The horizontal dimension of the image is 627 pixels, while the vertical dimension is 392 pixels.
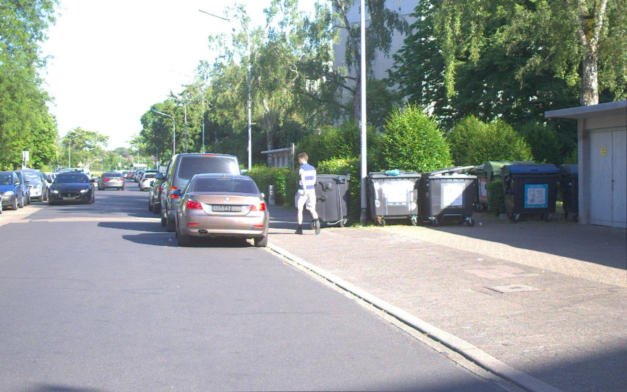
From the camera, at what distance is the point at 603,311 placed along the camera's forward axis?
11998 millimetres

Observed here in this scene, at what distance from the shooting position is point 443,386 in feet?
27.0

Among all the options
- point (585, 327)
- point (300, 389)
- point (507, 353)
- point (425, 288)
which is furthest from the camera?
point (425, 288)

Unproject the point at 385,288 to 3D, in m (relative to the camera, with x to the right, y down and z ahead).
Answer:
(0.99, 1.28, 14.91)

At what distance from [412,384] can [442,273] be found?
8.18 m

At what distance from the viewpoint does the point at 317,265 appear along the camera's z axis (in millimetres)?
18742

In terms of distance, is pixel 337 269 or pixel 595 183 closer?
pixel 337 269

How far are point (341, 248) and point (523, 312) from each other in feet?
32.1

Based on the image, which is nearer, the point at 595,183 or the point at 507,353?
the point at 507,353

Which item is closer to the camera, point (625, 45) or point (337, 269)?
point (337, 269)

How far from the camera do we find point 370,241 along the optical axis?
2311cm

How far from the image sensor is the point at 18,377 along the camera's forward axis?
8.32 metres

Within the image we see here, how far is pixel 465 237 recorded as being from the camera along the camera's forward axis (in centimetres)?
2347

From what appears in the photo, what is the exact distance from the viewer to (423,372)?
8.94 meters

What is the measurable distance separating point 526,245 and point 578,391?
13479 millimetres

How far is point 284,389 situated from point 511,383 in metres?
1.78

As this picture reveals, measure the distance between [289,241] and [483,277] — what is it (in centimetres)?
920

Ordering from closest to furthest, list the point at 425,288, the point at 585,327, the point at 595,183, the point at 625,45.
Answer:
1. the point at 585,327
2. the point at 425,288
3. the point at 595,183
4. the point at 625,45

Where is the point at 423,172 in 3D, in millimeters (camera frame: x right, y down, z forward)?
(2760, -483, 27586)

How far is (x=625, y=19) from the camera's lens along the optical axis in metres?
29.7

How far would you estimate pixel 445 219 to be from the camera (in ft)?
87.9

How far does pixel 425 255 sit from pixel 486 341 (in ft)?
29.2

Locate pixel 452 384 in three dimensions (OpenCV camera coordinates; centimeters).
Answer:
(106, 143, 837)
